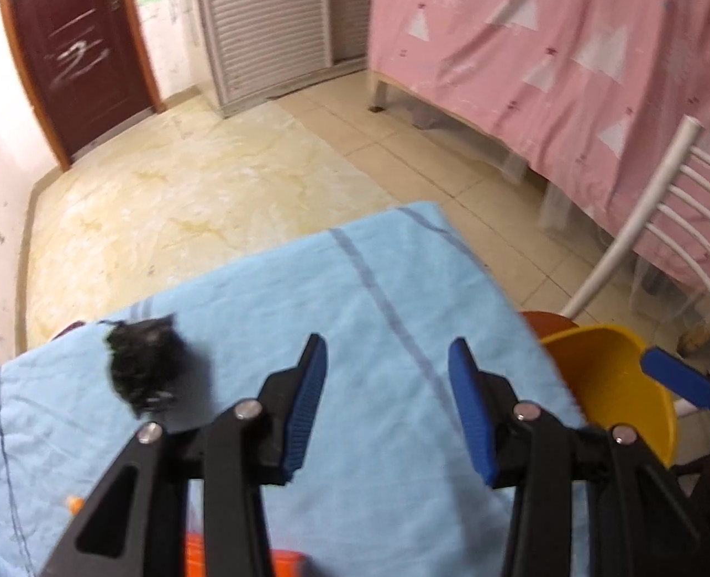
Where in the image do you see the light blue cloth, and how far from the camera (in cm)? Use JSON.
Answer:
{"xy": [382, 305], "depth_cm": 21.7}

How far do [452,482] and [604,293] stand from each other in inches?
49.84

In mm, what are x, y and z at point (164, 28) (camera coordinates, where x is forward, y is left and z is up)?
(1472, 1309, 1644)

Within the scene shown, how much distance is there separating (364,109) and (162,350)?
73.89 inches

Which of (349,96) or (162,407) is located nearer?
(162,407)

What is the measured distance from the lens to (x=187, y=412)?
18.2 cm

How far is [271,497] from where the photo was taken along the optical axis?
15.7 centimetres

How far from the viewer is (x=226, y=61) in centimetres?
149.0

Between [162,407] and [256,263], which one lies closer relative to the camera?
[162,407]

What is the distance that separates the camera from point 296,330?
0.21 meters

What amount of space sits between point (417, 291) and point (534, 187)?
1430mm

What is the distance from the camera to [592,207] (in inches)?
37.97

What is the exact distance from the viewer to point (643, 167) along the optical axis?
0.76 metres

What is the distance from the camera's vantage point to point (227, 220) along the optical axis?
130.7 cm

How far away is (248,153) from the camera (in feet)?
5.06

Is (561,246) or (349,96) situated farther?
(349,96)

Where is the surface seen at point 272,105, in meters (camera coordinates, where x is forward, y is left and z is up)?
(1.802, 0.523, 1.088)

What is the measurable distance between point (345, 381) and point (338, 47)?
2.34 m
